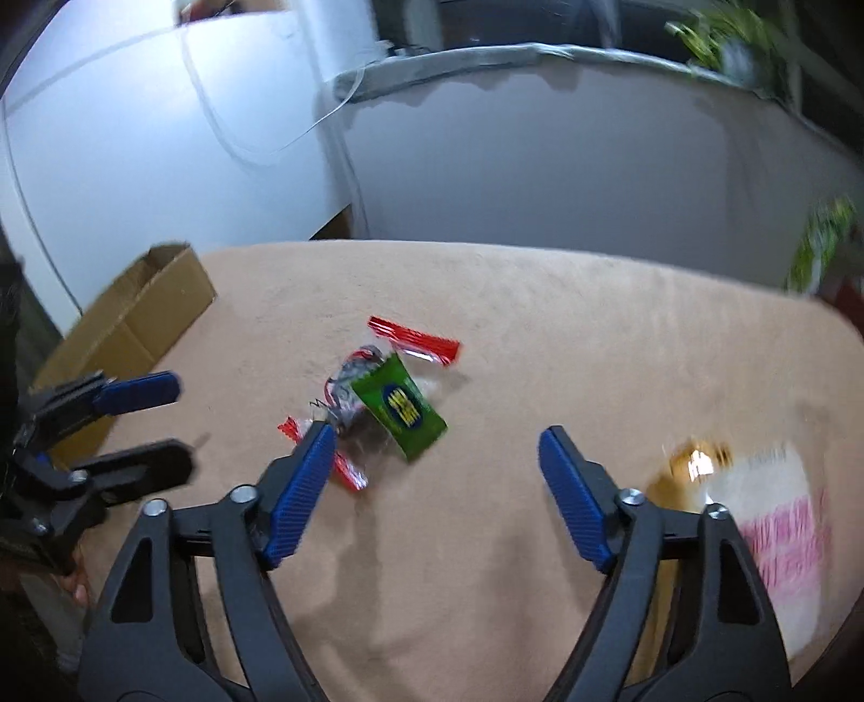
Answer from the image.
Getting the green sachet to the box at (148, 318) means moving it which way on screen, right or left?
Left.
Is the green sachet more than 0.93 centimeters wide?
Yes.
Is the box at (148, 318) positioned nearer to the camera than the green sachet, or farther away from it? Answer with closer or farther.
Farther.
